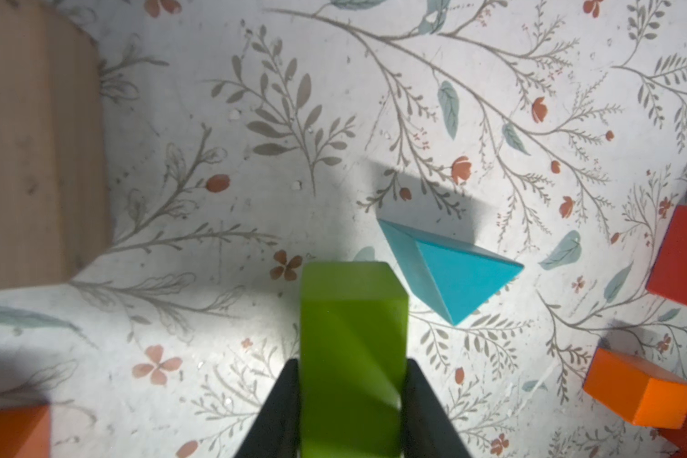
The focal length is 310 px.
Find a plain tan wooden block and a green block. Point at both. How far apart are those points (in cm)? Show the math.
Plain tan wooden block: pixel (11, 209), depth ≈ 6.5 cm
Green block: pixel (354, 297), depth ≈ 7.9 cm
Gap across the image ≈ 7.6 cm
Depth gap = 7.9 − 6.5 = 1.4 cm
Distance = √(gap across the image² + depth gap²) = √(7.6² + 1.4²) = 7.7 cm
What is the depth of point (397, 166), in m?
0.127
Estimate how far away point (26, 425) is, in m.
0.090
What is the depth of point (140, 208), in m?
0.097
